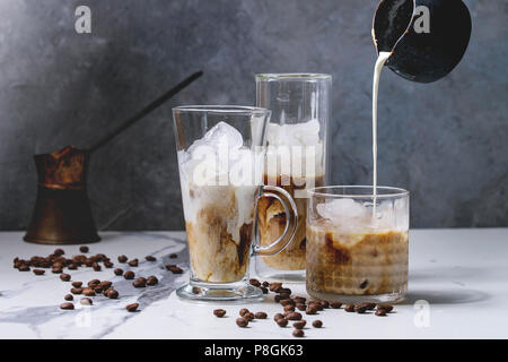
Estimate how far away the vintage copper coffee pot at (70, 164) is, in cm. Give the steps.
Edge pixels: (24, 240), (203, 72)
Actual size ≈ 23.4 cm
Size in the image = √((203 - 24)² + (240 - 72)²) = 245 px
Focal length ≈ 1280 px
Distance from the camera = focal length × actual size / size in the image = 1280 × 23.4 / 245 = 122.3 cm
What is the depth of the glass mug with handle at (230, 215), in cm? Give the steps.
Edge pixels: (233, 106), (238, 300)
Actual size ≈ 14.9 cm
Size in the image = √((238 - 233)² + (300 - 106)²) = 194 px
Distance from the camera = focal length × actual size / size in the image = 1280 × 14.9 / 194 = 98.3 cm
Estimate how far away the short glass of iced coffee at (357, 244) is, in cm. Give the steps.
Edge pixels: (356, 185), (356, 303)
Actual size ≈ 9.0 cm
Size in the image = 303 - 185 = 118 px
Distance from the camera = focal length × actual size / size in the image = 1280 × 9.0 / 118 = 97.6 cm
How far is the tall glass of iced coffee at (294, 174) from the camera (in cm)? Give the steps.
Edge pixels: (293, 73), (293, 281)
Actual size ≈ 17.3 cm
Size in the image = 281 - 73 = 208 px
Distance from the camera = focal length × actual size / size in the image = 1280 × 17.3 / 208 = 106.5 cm
